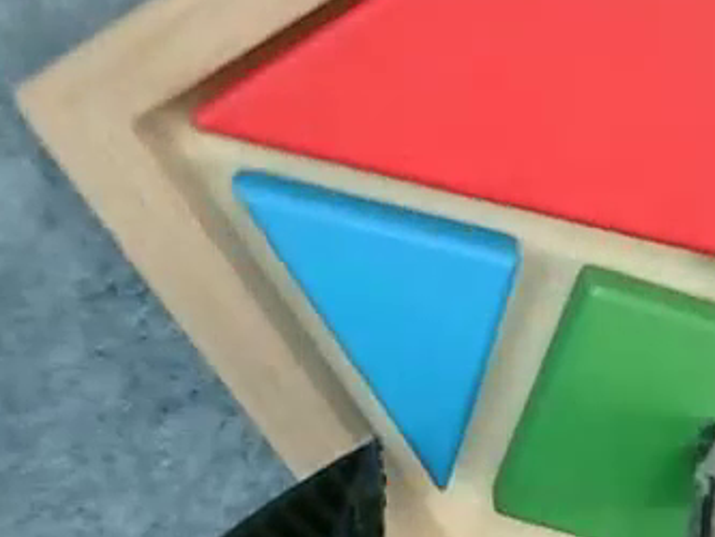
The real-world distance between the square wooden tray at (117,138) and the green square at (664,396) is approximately 7.1cm.
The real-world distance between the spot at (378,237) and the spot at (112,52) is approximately 3.5cm.
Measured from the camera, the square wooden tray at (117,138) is 11.2cm away.
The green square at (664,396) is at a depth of 11.6cm.
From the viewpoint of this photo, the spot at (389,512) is 12.7cm away.
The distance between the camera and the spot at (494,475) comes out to 12.9cm.
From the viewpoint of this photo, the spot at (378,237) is 11.4cm away.
